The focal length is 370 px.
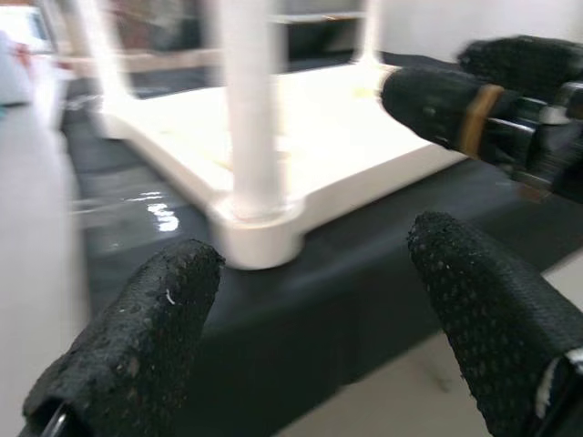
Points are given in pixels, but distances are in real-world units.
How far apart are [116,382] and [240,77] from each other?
0.572 ft

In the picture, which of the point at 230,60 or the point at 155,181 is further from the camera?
the point at 155,181

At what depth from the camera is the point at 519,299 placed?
6.4 cm

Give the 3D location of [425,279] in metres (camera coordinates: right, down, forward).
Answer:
(0.033, 0.016, 0.092)

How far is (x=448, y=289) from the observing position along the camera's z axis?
0.267 feet

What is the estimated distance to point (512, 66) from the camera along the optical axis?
153 millimetres

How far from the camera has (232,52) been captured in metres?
0.193

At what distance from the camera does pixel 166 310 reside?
6.8 cm

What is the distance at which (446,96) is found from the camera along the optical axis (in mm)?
132

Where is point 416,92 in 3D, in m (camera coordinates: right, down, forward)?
(0.046, -0.047, 0.140)

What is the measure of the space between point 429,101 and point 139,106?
427 millimetres

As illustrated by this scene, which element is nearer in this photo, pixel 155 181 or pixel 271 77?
pixel 271 77

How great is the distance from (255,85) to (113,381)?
174 millimetres

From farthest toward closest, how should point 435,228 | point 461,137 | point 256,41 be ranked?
point 256,41 → point 461,137 → point 435,228

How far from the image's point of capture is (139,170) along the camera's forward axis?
0.377m

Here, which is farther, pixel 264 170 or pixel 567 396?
pixel 264 170

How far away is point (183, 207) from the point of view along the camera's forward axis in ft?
1.021

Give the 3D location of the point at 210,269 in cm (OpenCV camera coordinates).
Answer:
(-2.2, 1.4, 9.6)

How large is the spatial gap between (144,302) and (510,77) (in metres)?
0.165

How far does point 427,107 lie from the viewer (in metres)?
0.136

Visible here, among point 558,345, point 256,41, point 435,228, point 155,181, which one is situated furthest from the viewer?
point 155,181

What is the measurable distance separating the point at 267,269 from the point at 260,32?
0.457 ft

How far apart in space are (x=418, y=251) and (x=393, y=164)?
0.755 ft
